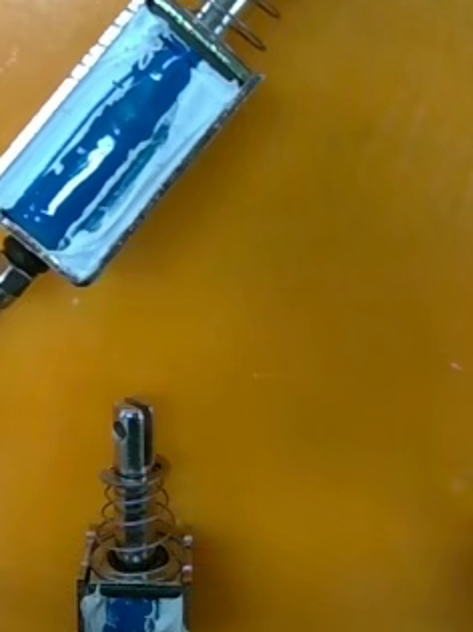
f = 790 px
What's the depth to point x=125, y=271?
0.102 meters
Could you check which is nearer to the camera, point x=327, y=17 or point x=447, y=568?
point x=327, y=17
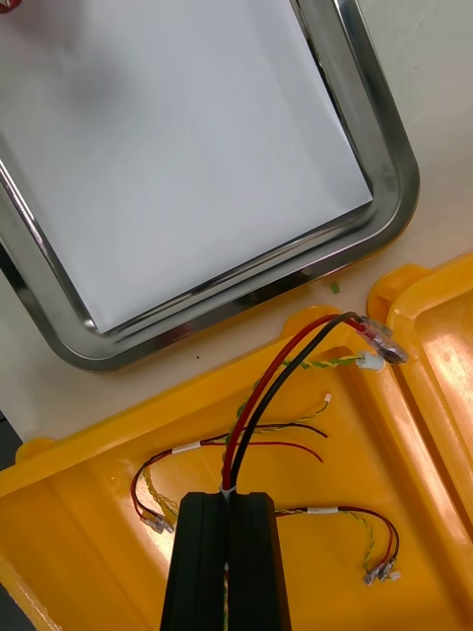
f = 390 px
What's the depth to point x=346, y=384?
0.282 meters
